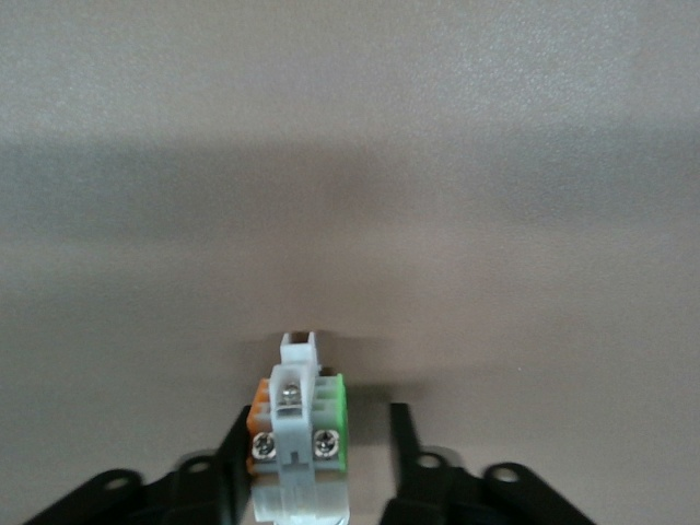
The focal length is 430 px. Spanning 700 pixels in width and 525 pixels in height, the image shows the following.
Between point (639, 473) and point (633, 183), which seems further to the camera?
point (639, 473)

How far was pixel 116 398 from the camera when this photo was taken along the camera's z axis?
15.8 cm

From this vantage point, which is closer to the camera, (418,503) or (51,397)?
(418,503)

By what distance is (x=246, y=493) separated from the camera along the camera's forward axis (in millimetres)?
136

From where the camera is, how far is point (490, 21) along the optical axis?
0.400 feet

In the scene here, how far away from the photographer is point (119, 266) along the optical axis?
142mm

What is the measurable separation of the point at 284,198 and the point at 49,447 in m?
0.137

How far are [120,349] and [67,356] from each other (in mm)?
20

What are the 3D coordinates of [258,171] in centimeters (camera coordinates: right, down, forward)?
(-3.0, -3.0, 13.4)

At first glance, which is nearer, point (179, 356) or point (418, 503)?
point (418, 503)

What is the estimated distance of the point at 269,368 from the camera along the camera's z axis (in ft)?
0.510

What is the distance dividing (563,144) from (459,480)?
0.105 meters

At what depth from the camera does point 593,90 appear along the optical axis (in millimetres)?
128

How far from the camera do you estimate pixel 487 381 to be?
0.522ft

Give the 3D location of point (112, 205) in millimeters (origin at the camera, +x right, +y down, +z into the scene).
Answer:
(-78, -20, 136)

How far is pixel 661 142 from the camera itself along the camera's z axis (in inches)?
5.26

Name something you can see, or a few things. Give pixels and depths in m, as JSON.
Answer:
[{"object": "terminal block", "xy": [298, 432], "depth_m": 0.124}]

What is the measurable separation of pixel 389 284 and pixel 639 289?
0.291 ft
